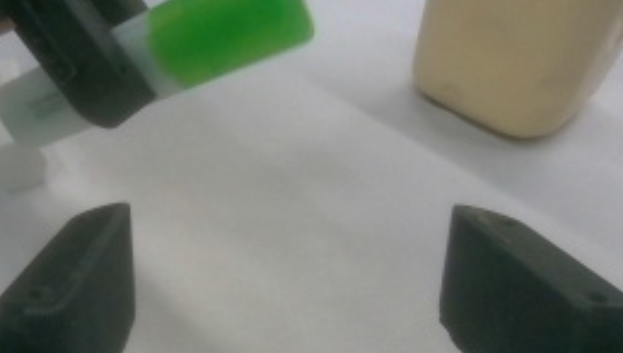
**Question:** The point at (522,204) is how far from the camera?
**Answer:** 25.7 centimetres

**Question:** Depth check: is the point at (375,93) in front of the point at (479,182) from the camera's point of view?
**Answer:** no

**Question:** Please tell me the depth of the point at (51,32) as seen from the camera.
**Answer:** 13.7 centimetres

